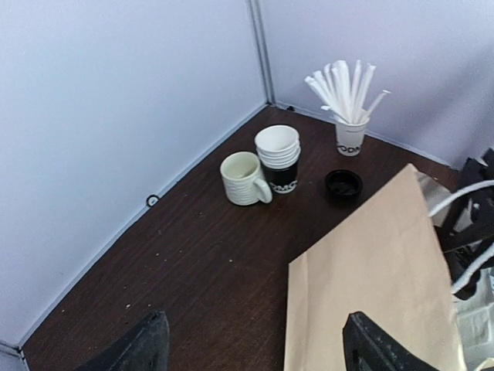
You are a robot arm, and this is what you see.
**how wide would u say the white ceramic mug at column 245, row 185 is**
3.4 inches

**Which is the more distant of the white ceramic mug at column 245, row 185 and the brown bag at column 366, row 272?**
The white ceramic mug

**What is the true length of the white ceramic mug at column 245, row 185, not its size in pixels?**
4.9 inches

